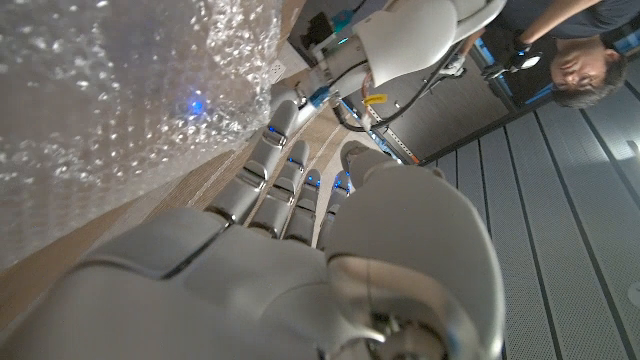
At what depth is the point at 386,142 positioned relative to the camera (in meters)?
2.267

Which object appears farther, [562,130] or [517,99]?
[517,99]

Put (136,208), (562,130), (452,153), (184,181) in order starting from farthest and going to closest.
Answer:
(452,153), (562,130), (184,181), (136,208)

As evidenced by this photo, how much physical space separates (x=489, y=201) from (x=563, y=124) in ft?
2.274

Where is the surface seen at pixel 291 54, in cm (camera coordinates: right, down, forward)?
(-14.0, -53.1, 95.6)

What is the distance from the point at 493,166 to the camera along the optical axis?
1.723 metres

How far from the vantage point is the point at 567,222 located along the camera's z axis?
3.889 feet

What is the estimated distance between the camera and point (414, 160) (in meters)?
2.351

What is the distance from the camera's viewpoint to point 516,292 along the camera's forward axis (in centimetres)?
115.5

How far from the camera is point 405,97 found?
1.950 m

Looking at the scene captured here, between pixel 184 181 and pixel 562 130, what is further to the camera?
pixel 562 130

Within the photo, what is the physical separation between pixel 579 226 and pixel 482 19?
1489mm

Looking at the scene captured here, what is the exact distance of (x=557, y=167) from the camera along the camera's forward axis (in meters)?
1.389

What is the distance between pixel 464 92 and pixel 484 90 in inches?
5.60

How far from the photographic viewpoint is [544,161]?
1468 millimetres

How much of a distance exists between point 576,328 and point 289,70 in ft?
5.169

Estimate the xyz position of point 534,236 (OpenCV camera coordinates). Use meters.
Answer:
(1.184, 0.253, 1.250)

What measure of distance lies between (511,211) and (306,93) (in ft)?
5.526

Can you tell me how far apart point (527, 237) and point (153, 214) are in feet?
5.733

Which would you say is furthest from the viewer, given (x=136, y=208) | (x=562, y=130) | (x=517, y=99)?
(x=517, y=99)

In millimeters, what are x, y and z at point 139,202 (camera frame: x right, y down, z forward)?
(-432, 32, 521)

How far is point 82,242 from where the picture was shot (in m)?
0.410

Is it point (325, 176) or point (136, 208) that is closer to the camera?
point (136, 208)
